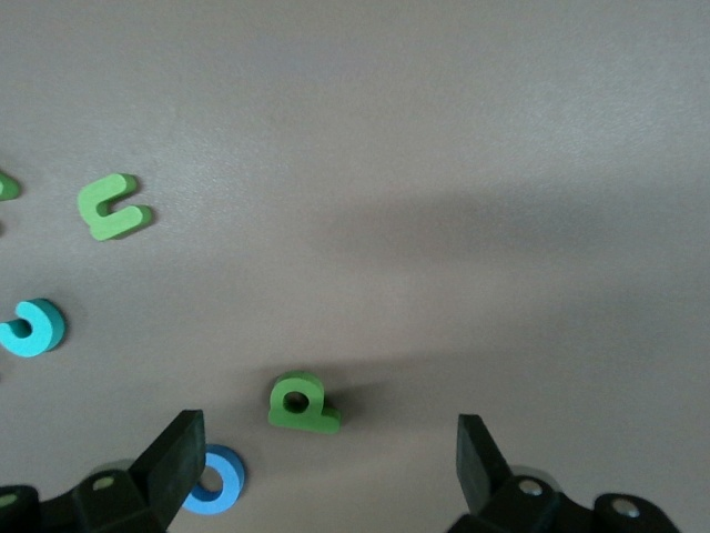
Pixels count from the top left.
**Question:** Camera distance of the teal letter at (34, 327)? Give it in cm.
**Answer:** Its depth is about 18.6 centimetres.

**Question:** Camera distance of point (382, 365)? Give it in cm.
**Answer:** Its depth is about 19.8 centimetres.

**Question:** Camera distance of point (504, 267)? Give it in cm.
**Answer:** Its depth is about 19.1 centimetres.

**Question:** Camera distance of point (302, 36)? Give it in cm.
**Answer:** Its depth is about 17.6 centimetres.

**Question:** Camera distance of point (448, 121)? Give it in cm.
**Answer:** Its depth is about 18.1 centimetres.

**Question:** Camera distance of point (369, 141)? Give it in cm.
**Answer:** Its depth is about 18.2 centimetres.

